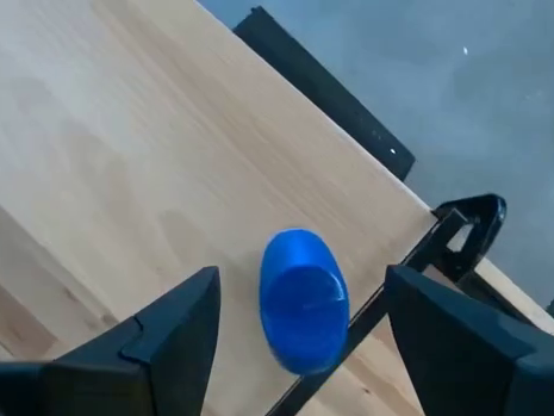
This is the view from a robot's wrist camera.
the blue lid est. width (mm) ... 39
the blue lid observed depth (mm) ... 168
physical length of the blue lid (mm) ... 68
